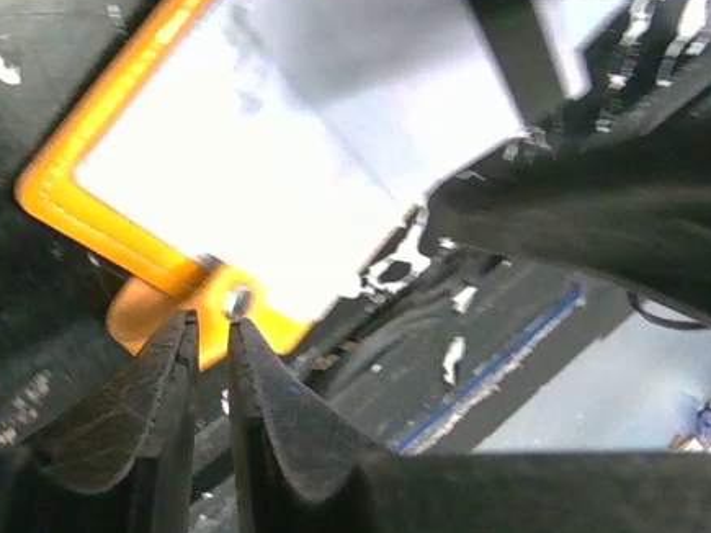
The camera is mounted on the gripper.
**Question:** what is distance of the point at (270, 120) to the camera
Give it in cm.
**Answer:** I'd estimate 15.0 cm.

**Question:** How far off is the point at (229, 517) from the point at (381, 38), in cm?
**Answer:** It's about 17.4 cm.

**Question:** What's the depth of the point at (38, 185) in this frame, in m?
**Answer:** It's 0.123 m away.

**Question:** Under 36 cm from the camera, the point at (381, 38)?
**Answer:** yep

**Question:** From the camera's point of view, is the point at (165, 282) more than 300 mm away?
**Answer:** nope

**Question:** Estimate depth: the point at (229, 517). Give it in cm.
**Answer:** The camera is 24.9 cm from the point at (229, 517).

